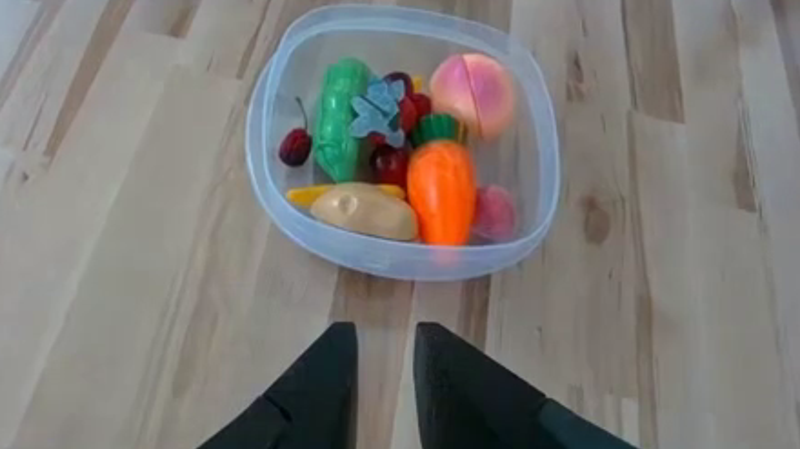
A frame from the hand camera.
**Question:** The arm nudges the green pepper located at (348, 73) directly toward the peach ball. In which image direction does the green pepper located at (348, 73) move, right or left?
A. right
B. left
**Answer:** A

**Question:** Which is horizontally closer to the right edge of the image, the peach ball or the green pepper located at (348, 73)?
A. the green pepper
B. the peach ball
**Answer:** B

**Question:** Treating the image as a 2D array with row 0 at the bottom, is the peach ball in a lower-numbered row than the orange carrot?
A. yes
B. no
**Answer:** B

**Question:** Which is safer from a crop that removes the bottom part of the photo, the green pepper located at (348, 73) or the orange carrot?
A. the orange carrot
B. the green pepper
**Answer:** B

